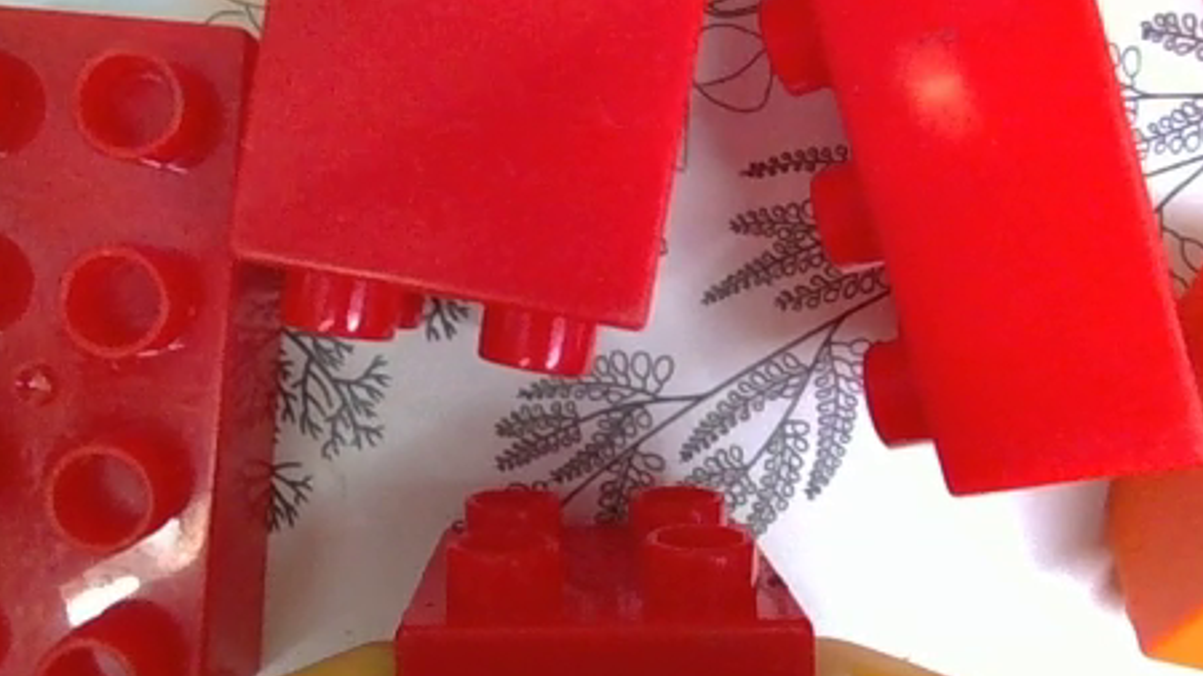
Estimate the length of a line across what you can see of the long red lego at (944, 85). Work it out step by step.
Physical span ≈ 1.9 cm
Edge pixels: (843, 113), (1104, 42)
Span in pixels = √((1104 - 843)² + (113 - 42)²) = 270 px
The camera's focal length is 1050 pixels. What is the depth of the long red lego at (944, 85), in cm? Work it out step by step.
Distance = focal length × physical span / span in pixels = 1050 × 1.9 / 270 = 7.4 cm
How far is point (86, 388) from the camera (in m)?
0.087
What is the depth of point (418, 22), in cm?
7.6
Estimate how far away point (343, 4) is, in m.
0.076
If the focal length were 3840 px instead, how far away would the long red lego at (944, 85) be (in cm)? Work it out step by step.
Distance = focal length × physical span / span in pixels = 3840 × 1.9 / 270 = 27.0 cm
